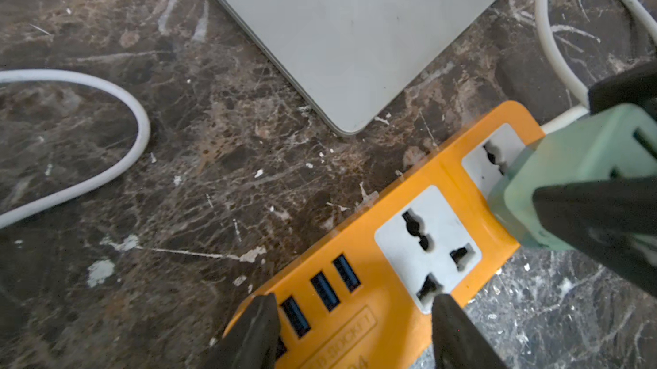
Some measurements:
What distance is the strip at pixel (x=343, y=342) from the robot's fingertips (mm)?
12 mm.
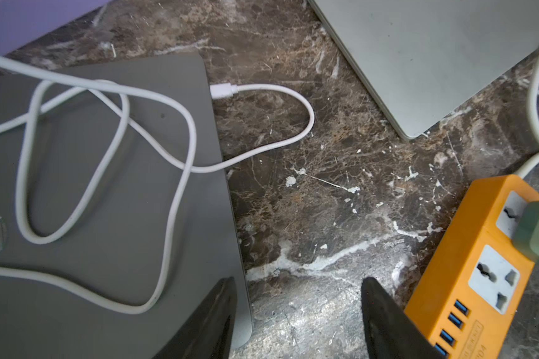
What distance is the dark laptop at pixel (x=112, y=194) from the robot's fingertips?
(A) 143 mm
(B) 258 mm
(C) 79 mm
(A) 143 mm
